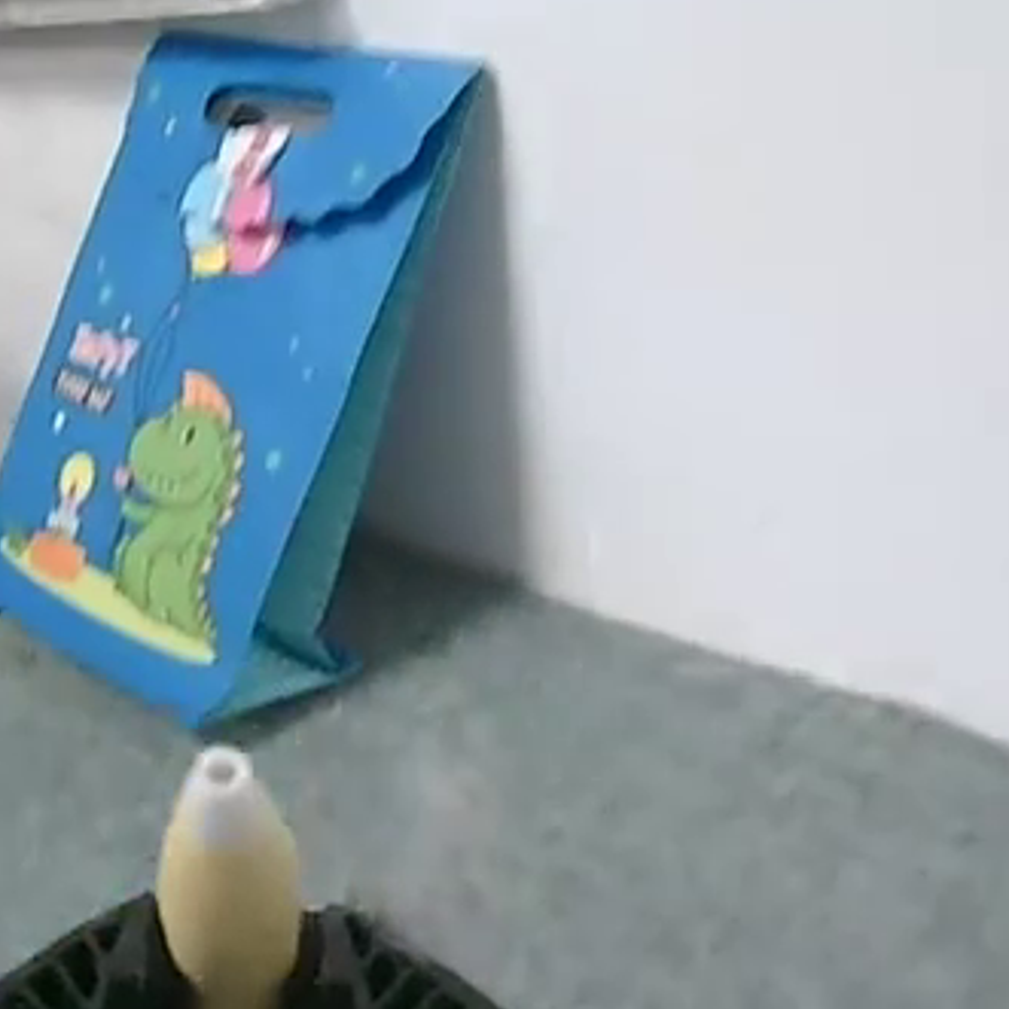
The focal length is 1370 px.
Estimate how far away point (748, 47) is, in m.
0.43
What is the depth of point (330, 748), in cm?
53.5
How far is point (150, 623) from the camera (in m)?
0.58
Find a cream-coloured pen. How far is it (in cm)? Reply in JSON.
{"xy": [230, 894], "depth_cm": 11.8}
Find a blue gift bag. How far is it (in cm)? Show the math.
Pixel: (211, 376)
Edge pixels: (136, 694), (285, 46)
Size in the image = sqrt((285 - 136)^2 + (694 - 46)^2) = 665 px
Real size: about 29.1 cm
Depth = focal length * real size / size in the image = 1370 * 29.1 / 665 = 60.0 cm
